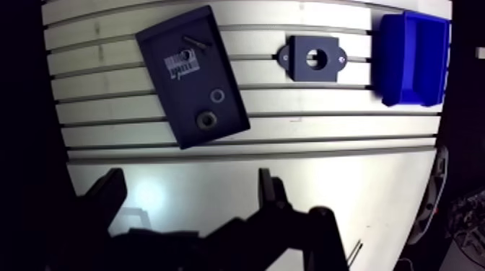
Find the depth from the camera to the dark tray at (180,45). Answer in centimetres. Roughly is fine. I'd say 42 cm.
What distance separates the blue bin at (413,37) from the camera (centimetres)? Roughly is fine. 42 cm from the camera.
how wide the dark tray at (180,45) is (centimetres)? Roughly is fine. I'd say 13 cm.
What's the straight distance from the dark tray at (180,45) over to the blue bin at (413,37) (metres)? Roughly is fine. They're about 0.42 m apart.
